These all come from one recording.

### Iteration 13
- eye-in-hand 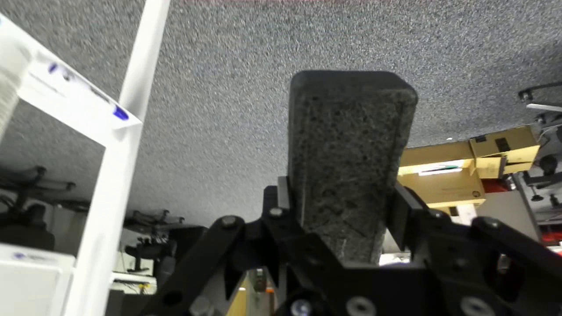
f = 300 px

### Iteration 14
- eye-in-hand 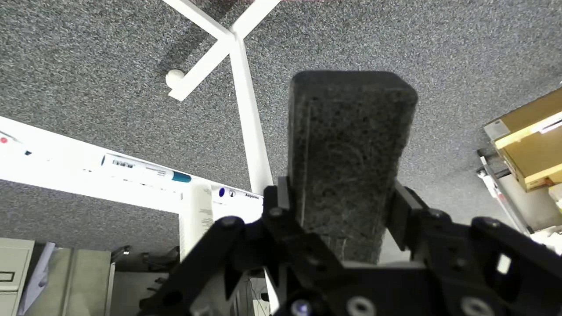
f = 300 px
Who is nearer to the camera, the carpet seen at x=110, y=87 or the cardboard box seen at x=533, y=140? The carpet.
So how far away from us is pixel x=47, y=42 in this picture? About 105 centimetres.
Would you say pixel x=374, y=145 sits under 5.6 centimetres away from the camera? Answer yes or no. No.
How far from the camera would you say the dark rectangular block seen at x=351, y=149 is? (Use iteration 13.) About 14 centimetres.
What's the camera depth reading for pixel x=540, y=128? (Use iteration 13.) About 202 centimetres.
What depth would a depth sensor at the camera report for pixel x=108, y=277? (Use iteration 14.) About 268 centimetres.
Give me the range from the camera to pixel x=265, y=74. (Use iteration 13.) About 153 centimetres.
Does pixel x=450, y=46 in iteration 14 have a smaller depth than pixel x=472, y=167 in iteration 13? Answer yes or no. Yes.
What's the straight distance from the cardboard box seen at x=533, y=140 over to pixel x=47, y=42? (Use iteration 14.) About 277 centimetres.
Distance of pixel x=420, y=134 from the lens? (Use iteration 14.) About 203 centimetres.
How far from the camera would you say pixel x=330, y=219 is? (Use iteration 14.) About 15 centimetres.
